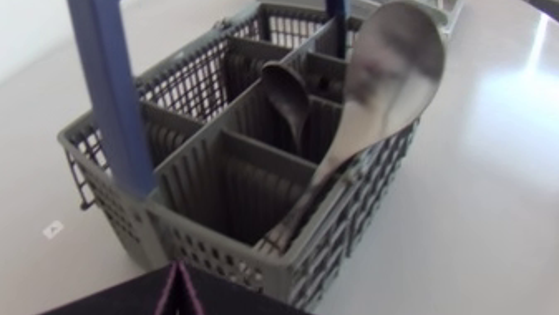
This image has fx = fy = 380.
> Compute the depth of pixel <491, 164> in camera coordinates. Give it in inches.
13.0
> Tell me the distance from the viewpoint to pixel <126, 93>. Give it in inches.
4.7
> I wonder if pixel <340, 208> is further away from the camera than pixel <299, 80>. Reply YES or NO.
NO.
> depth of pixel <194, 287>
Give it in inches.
3.1
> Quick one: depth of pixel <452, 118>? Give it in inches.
15.1
